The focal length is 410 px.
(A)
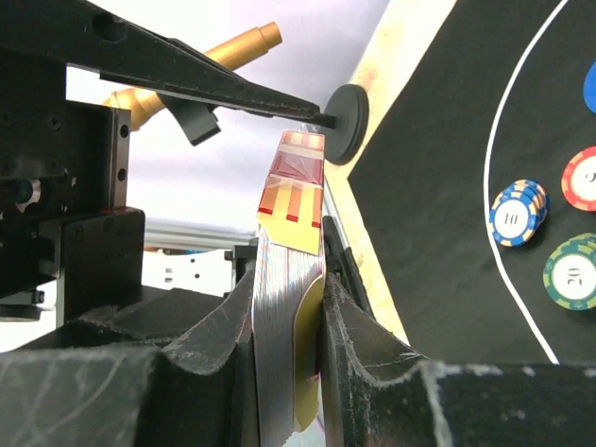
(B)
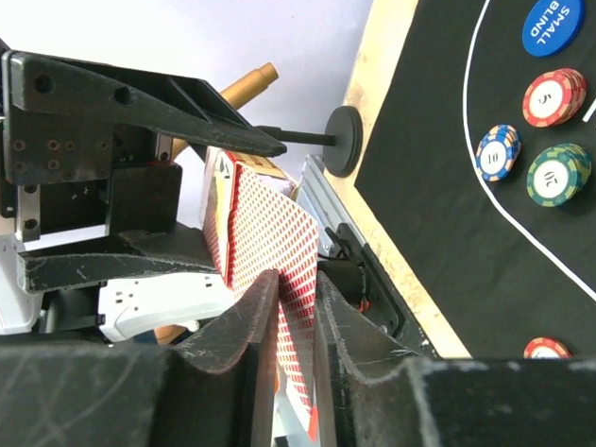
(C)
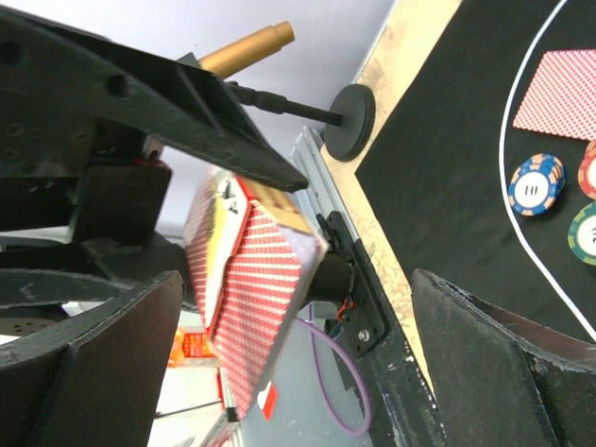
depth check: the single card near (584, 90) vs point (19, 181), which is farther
the single card near (584, 90)
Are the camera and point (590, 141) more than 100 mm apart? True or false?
true
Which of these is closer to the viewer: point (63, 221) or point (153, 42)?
point (63, 221)
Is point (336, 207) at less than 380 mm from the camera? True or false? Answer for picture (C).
false
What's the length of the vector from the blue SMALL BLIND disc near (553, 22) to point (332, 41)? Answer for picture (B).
394 mm
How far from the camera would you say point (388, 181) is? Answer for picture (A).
467 mm
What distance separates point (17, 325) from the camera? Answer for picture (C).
410 mm
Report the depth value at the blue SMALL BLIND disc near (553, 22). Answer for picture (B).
313 mm
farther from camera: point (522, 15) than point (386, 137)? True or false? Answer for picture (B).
false
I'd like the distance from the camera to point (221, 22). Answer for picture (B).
598 mm
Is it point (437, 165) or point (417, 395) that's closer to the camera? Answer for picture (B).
point (417, 395)
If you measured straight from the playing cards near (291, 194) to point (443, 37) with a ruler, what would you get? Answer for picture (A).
350 mm
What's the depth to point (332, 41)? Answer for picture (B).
655 mm
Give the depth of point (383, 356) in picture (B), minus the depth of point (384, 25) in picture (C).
-486 mm
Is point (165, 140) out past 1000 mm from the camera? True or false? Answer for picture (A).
false
